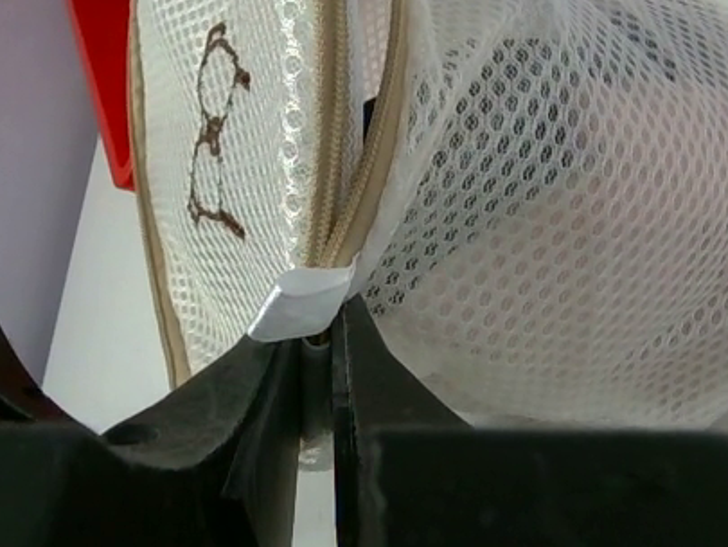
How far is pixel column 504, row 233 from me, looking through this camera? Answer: 160 millimeters.
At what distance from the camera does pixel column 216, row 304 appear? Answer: 177 millimeters.
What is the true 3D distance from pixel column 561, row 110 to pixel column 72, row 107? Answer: 745 millimeters.
